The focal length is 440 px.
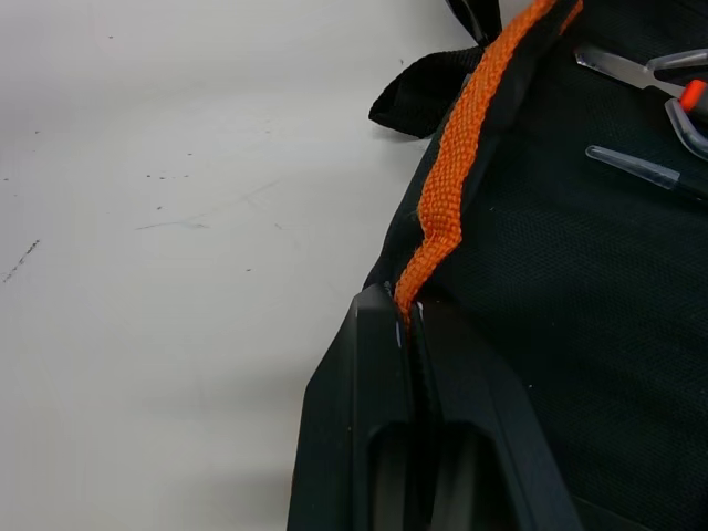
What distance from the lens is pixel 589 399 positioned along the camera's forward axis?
0.092 m

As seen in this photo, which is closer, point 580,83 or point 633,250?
point 633,250

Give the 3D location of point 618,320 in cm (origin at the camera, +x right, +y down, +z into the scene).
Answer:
(6.1, 1.3, 9.8)

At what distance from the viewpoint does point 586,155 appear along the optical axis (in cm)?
11.9

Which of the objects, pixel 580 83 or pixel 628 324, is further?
pixel 580 83

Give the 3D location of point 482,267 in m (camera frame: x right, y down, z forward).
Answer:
(0.030, 0.001, 0.102)

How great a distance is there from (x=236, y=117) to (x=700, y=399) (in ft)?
0.484

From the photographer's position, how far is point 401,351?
0.225ft

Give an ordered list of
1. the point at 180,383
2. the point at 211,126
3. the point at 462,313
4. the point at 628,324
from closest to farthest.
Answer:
the point at 462,313 < the point at 628,324 < the point at 180,383 < the point at 211,126

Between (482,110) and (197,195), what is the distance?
92 mm

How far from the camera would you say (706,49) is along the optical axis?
129 mm

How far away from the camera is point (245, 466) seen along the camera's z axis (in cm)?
11.0

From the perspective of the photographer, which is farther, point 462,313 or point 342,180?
point 342,180

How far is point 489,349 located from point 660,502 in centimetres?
5.4

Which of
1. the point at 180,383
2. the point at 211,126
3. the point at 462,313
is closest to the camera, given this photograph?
the point at 462,313

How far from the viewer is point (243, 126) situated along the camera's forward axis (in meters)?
0.143

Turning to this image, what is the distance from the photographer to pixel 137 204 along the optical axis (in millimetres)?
136

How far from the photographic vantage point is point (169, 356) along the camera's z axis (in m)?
0.120

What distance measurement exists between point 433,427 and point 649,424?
0.061m

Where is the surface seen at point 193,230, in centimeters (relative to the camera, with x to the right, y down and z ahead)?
(-4.9, -1.0, 13.2)

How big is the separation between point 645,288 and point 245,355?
0.336 ft

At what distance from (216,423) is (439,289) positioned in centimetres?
7.2

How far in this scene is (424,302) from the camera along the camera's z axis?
0.078 meters
